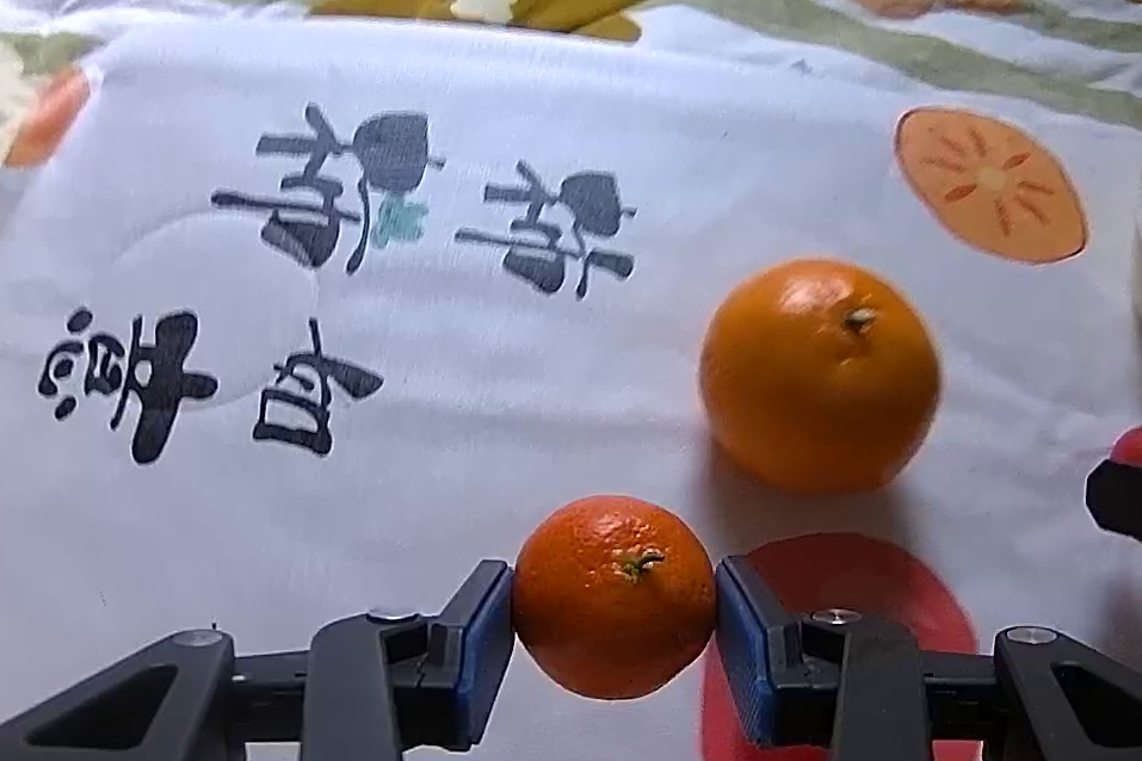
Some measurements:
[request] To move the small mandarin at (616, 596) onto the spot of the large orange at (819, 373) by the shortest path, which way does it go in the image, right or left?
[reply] right
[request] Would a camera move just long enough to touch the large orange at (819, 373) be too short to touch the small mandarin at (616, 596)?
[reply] no
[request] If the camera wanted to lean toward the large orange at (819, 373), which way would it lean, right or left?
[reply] right
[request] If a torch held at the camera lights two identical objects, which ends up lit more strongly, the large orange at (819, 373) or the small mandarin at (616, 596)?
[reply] the small mandarin
